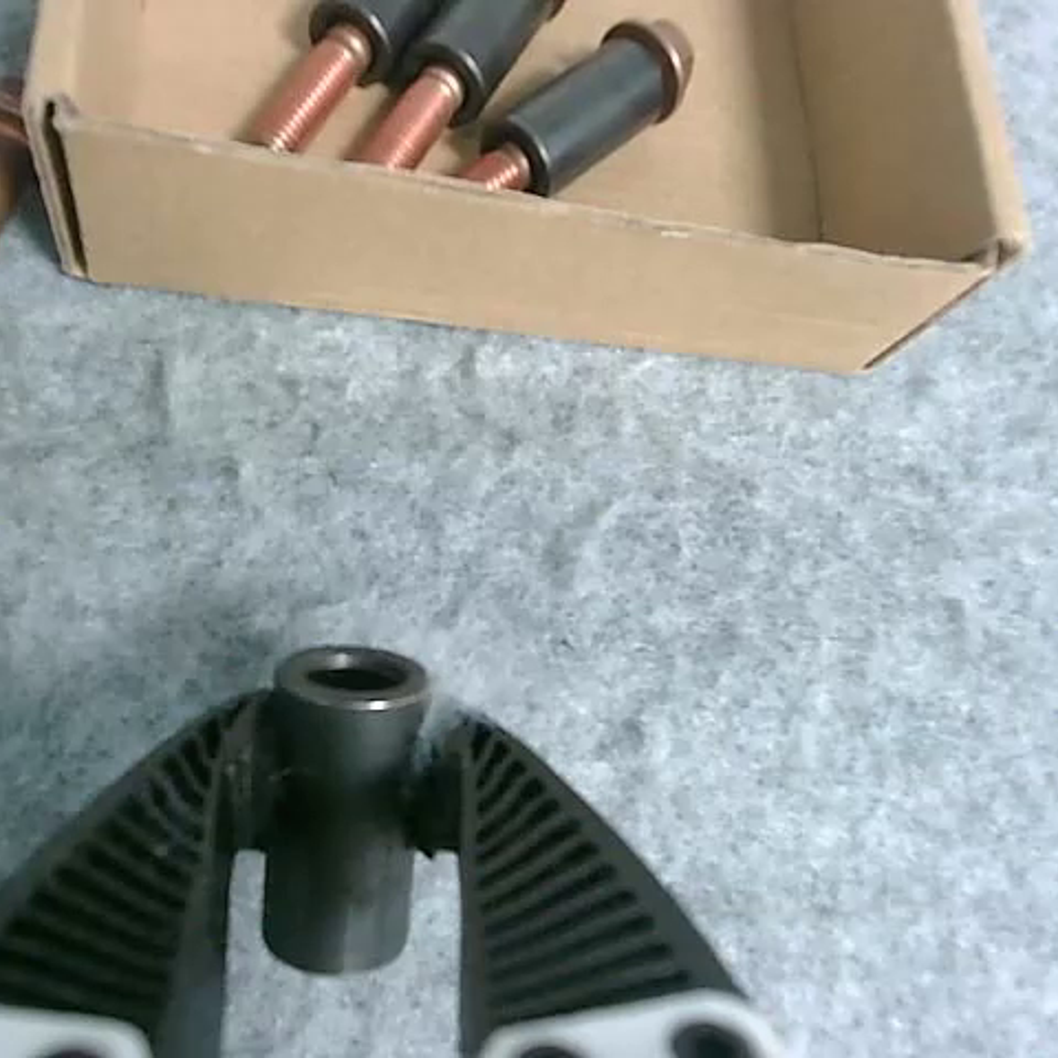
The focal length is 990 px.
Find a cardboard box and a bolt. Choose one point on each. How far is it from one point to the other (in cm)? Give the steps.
Cardboard box: at (827, 192), depth ≈ 20.8 cm
Bolt: at (627, 89), depth ≈ 19.0 cm
Difference across the image ≈ 4.8 cm
Depth difference = 20.8 - 19.0 = 1.8 cm
Distance = √(difference across the image² + depth difference²) = √(4.8² + 1.8²) = 5.1 cm
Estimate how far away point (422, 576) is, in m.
0.162
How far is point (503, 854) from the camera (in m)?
0.098
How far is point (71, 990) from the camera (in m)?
0.079
